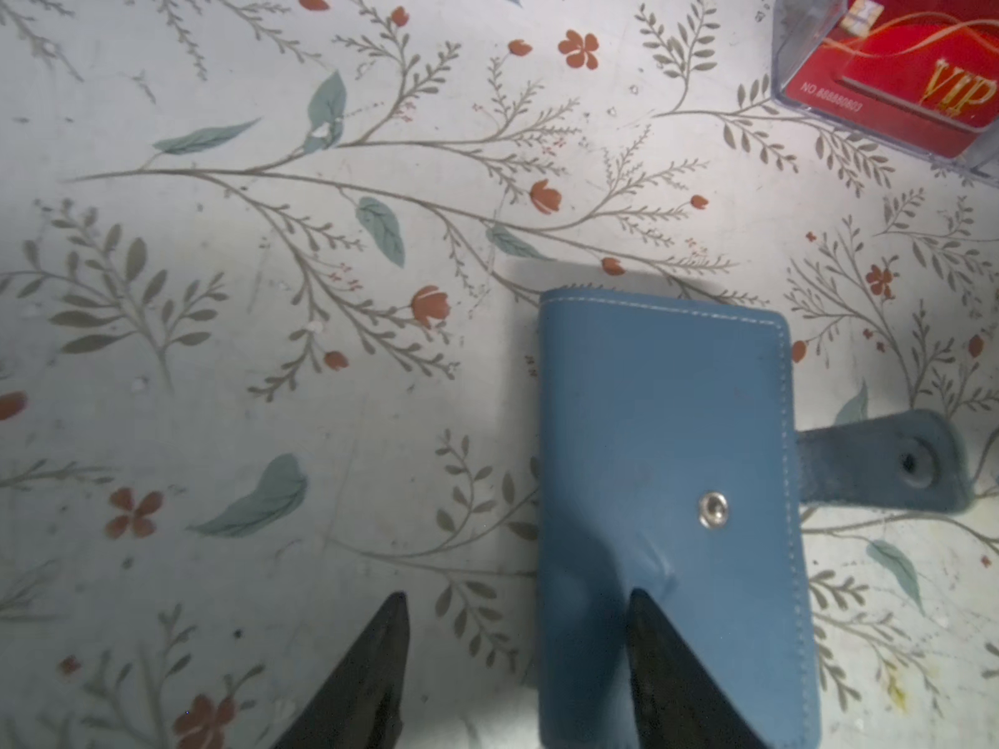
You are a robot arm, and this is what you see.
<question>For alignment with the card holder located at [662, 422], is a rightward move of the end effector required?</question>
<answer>Yes.</answer>
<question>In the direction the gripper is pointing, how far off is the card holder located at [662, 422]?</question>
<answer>Approx. 0.032 meters.</answer>
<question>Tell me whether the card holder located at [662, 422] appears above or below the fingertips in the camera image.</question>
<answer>Above.</answer>
